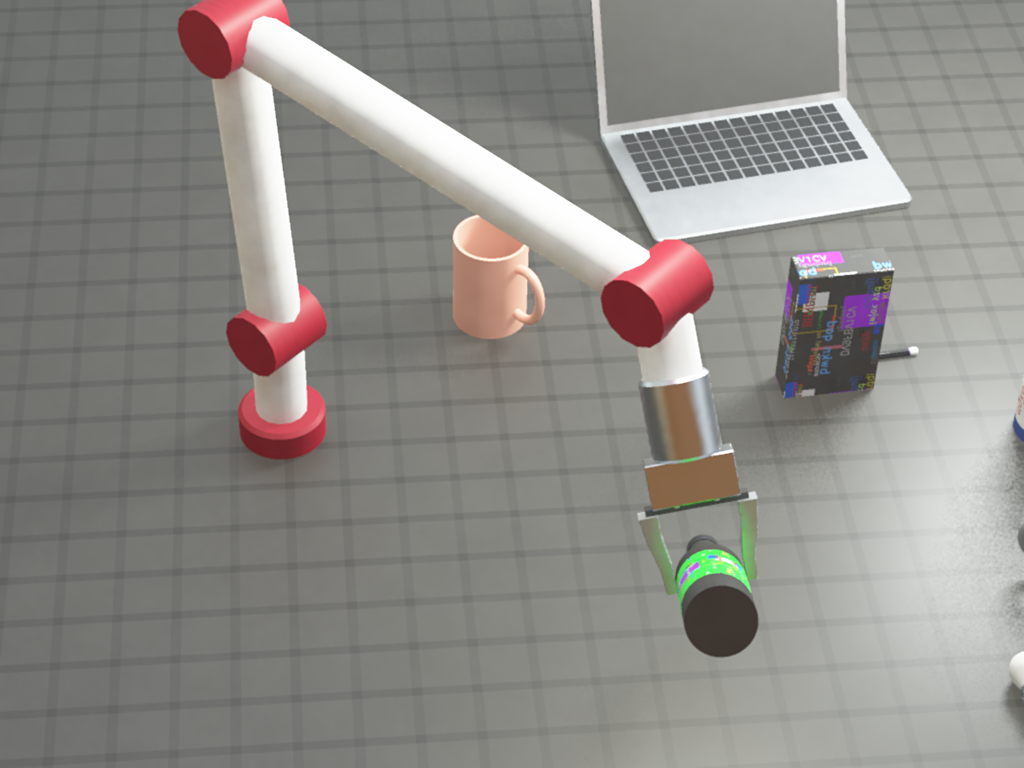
farther from lens, the laptop located at (734, 116) or the bottle located at (715, 598) = the laptop
farther from lens, the box located at (833, 322) or the surface at (1004, 132) = the surface at (1004, 132)
farther from lens, the surface at (691, 79) or the surface at (692, 549) = the surface at (691, 79)
estimated depth of the mug located at (491, 281) = 233 cm
spatial distance the box located at (833, 322) to the laptop located at (734, 116) = 48 cm
3D distance between the mug located at (491, 281) and the bottle located at (715, 598) = 60 cm
camera depth of the surface at (488, 310) = 236 cm
